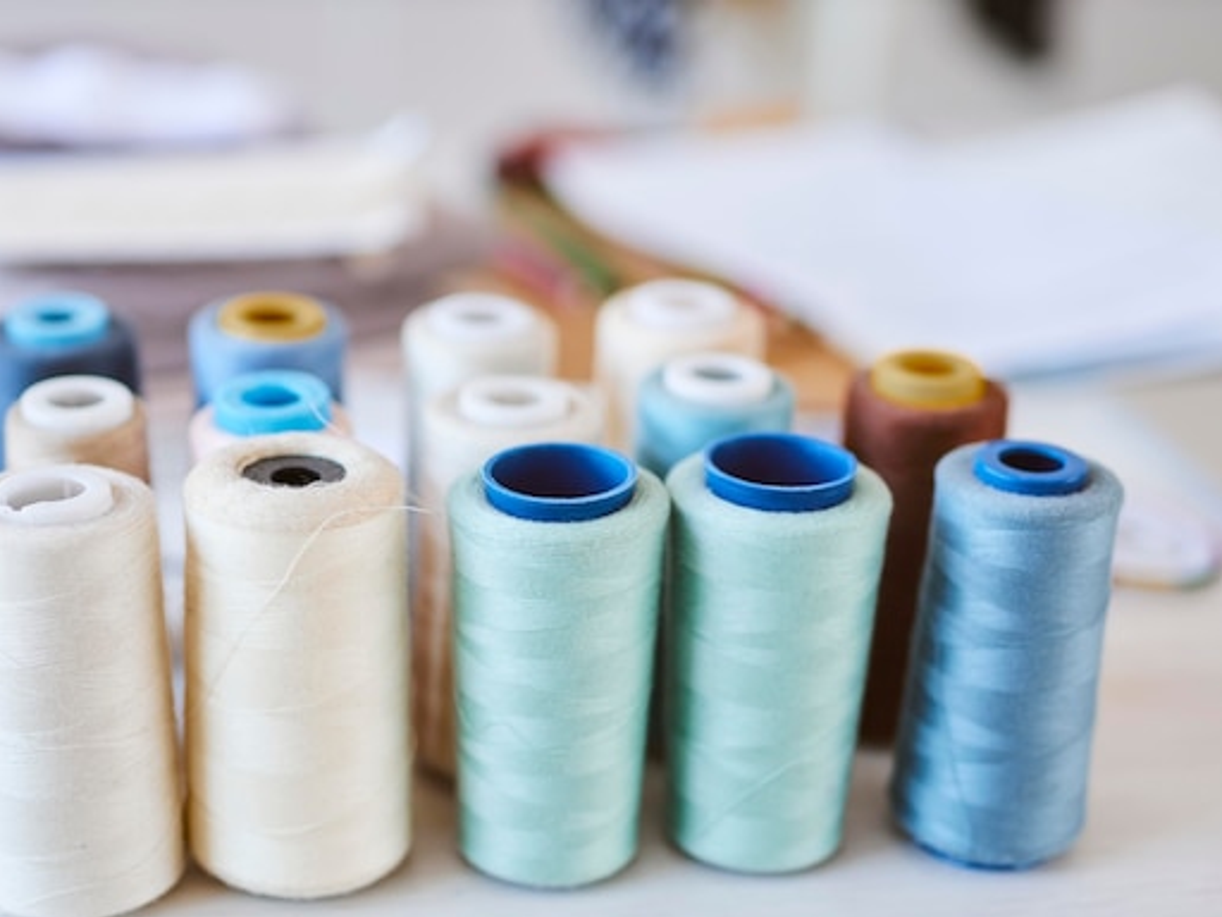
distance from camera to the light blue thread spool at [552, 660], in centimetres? Somewhere near 69.1 cm.
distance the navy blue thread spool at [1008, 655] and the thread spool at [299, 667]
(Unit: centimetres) approx 18.6 cm
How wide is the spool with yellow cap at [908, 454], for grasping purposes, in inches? 1.8 in wide.
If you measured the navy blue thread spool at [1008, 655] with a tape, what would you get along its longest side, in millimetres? Somewhere around 112 mm.
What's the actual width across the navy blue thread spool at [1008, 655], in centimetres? Approximately 5.0 cm.
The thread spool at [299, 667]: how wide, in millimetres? About 57 mm, judging by the image.
